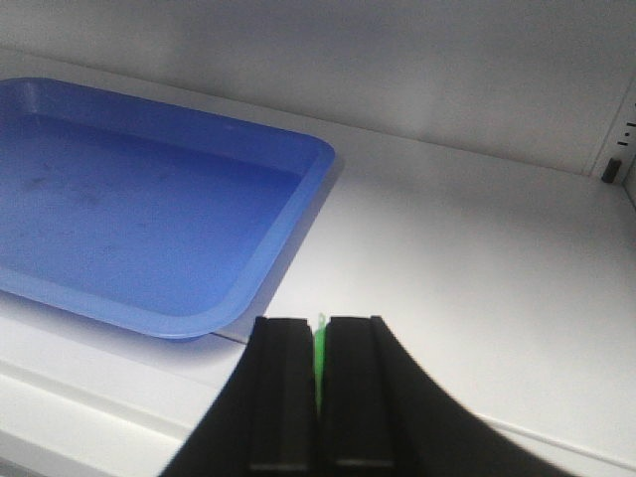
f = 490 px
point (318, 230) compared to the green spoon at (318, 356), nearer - The green spoon at (318, 356).
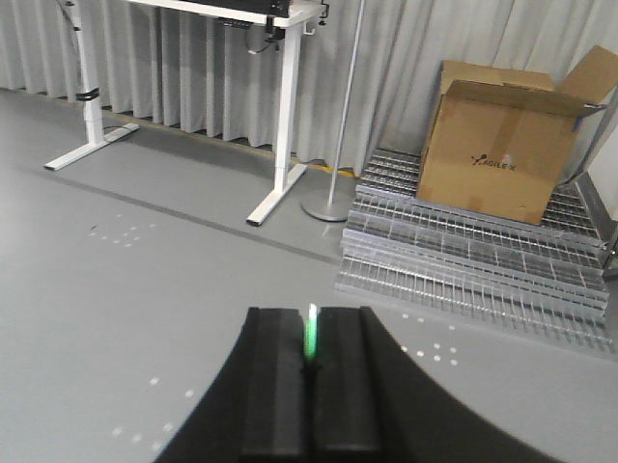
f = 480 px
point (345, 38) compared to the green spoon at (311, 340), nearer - The green spoon at (311, 340).
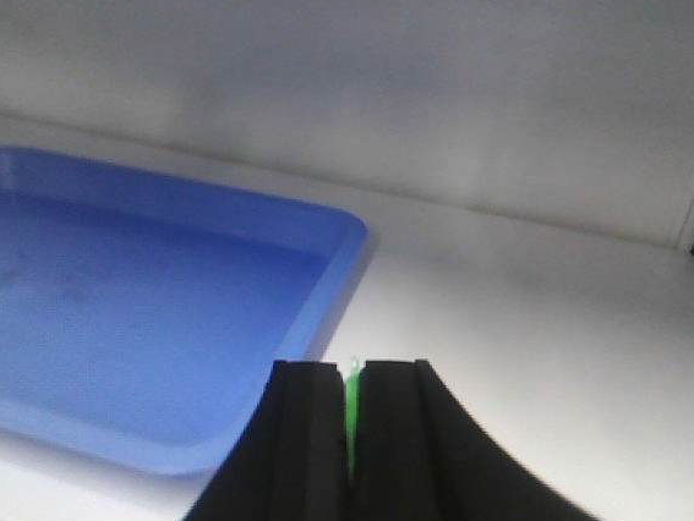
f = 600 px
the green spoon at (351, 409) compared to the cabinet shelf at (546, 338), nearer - The green spoon.
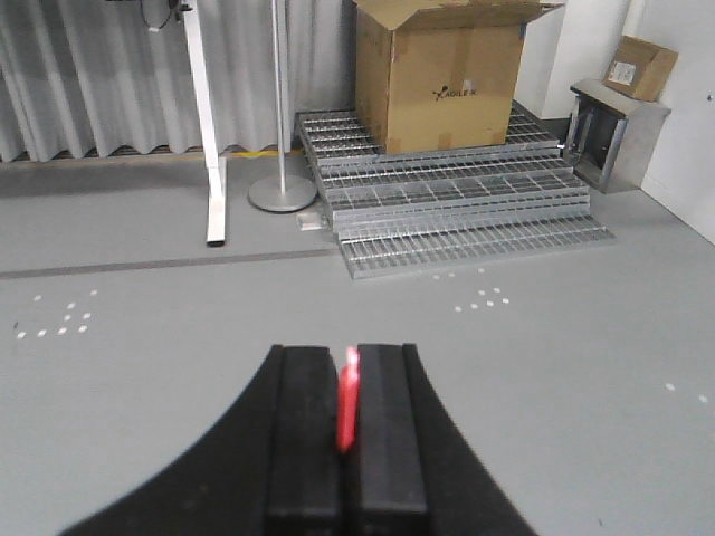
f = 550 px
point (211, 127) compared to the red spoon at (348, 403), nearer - The red spoon at (348, 403).
